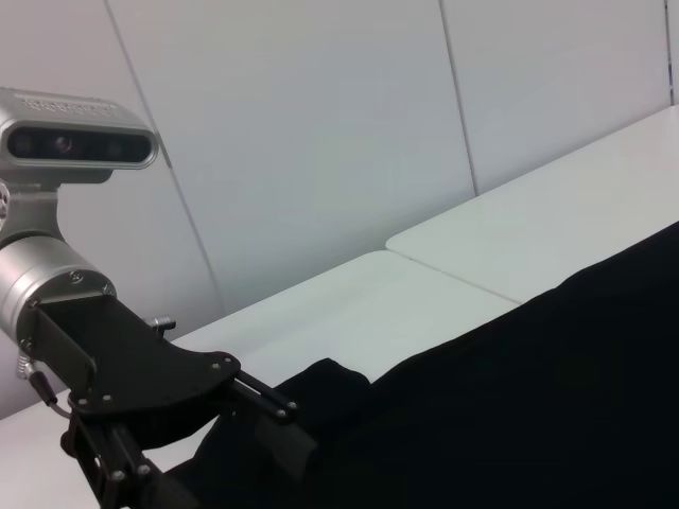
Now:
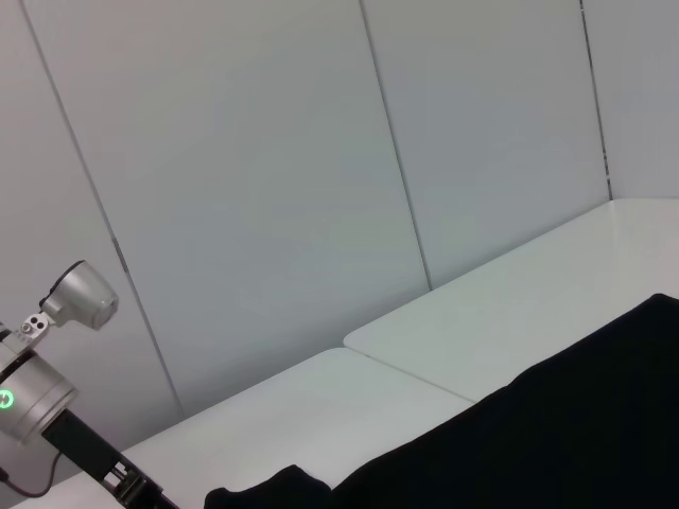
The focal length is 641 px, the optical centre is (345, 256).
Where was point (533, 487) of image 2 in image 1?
[580, 384]
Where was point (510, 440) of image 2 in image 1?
[558, 340]
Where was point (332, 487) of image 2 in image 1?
[372, 380]
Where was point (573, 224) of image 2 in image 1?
[631, 130]
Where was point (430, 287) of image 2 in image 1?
[476, 193]
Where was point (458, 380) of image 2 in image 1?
[504, 282]
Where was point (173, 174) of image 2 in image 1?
[215, 66]
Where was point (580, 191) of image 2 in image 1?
[642, 94]
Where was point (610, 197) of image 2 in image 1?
[671, 103]
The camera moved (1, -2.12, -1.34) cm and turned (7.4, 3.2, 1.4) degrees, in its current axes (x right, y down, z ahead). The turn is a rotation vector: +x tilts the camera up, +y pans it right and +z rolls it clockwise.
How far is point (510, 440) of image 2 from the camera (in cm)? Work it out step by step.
Same point in image 1: (558, 340)
Lens distortion: small
Without the rotation = (558, 340) rotated by (-7.4, -3.2, -1.4) degrees = (527, 419)
Parallax in y = 419 - 440 = -21 px
Pixels from centre = 419 - 256 = 163 px
Depth = (focal length * move down - pixels from centre * move ahead) / parallax = (641 * (-2.12) - 163 * (-1.34)) / (-21) = (-1358.92 - (-218.42)) / (-21) = -1140.5 / (-21) = 54.3 cm
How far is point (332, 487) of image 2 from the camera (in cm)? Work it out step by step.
Same point in image 1: (372, 380)
Lens distortion: small
Without the rotation = (372, 380) rotated by (-7.4, -3.2, -1.4) degrees = (341, 468)
Parallax in y = 468 - 487 = -19 px
Pixels from centre = 468 - 256 = 212 px
Depth = (focal length * move down - pixels from centre * move ahead) / parallax = (641 * (-2.12) - 212 * (-1.34)) / (-19) = (-1358.92 - (-284.08)) / (-19) = -1074.84 / (-19) = 56.6 cm
